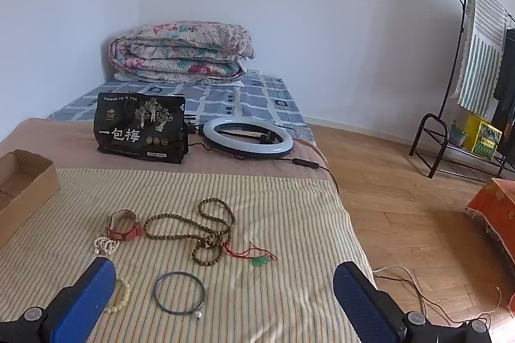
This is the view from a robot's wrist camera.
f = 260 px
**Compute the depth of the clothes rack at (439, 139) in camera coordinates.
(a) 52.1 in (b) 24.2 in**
(a)

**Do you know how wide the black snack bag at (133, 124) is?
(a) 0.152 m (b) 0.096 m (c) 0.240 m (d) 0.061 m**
(a)

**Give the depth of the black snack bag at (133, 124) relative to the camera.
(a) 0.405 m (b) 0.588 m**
(b)

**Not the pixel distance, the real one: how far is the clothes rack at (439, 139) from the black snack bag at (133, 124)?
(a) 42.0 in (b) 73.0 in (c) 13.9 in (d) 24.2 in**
(b)

